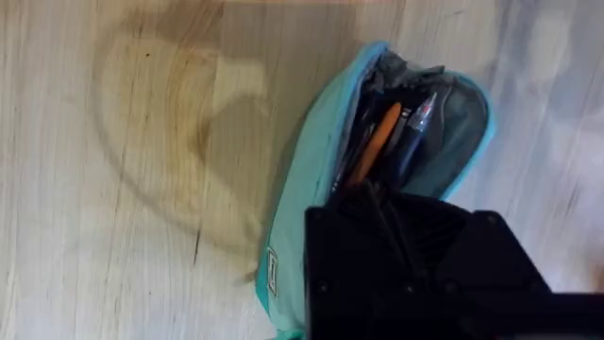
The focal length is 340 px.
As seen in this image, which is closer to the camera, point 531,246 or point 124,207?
point 124,207

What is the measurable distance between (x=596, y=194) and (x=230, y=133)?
13.51 inches

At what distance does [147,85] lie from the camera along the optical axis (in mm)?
261

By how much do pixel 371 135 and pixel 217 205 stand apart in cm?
13.5

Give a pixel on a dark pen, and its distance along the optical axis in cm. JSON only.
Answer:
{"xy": [415, 127], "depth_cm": 25.0}

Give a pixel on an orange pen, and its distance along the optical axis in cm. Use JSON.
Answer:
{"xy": [377, 142], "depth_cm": 25.4}

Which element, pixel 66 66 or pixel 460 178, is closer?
pixel 460 178

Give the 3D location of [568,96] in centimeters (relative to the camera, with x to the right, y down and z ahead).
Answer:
(23.8, -6.8, 30.4)

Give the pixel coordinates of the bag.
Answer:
(316, 179)

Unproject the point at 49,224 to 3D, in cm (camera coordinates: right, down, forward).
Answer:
(-19.7, 4.0, 27.0)

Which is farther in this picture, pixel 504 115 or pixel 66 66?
pixel 504 115

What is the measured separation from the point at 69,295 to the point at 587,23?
492 mm

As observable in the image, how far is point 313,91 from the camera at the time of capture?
0.276 m

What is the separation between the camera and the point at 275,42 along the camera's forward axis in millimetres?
267

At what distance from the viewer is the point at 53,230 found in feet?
0.891

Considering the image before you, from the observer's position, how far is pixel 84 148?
0.264 metres

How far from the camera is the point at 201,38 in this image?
26.0 centimetres

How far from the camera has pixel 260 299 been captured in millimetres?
293

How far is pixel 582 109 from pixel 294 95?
0.259 metres

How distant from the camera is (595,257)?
1.102ft
